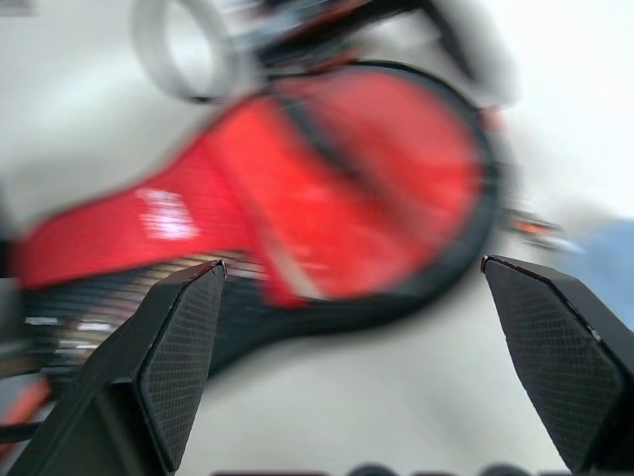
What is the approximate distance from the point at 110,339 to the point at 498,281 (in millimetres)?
88

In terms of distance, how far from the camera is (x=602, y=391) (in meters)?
0.06

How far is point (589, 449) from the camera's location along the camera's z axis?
2.57 inches

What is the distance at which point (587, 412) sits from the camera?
0.07 m

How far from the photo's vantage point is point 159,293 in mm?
77

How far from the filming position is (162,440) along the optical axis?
0.210ft

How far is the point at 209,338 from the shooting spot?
9.2cm

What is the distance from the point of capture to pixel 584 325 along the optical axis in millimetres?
67

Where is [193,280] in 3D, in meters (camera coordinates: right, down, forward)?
(-0.026, 0.009, 0.082)

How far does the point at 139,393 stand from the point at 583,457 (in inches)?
2.90

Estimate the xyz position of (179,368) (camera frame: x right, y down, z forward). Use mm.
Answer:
(-25, 24, 71)

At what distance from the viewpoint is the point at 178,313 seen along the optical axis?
0.07 m

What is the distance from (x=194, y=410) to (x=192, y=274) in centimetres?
2.9

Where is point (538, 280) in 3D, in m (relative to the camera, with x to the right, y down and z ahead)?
(0.045, 0.009, 0.079)

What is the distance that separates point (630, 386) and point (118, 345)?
0.08m

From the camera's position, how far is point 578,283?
7.7 centimetres

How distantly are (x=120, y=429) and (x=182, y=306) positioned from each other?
2.3 cm
